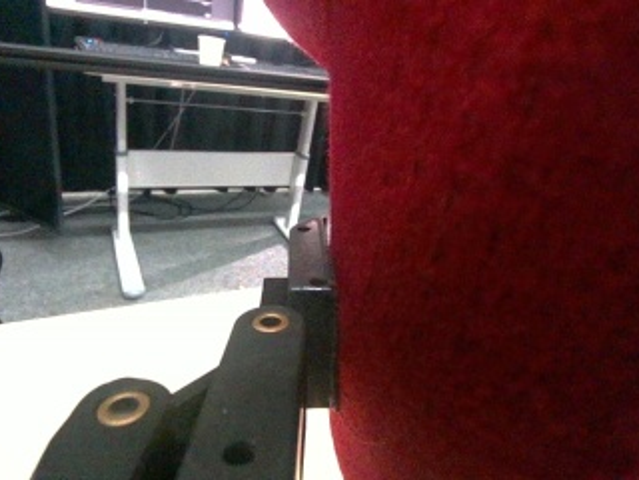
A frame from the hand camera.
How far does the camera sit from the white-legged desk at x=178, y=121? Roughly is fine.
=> About 180 cm
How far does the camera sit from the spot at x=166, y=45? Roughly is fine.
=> About 152 cm
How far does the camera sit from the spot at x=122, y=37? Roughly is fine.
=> About 148 cm
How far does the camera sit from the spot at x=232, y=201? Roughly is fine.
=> About 224 cm
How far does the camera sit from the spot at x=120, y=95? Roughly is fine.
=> About 138 cm
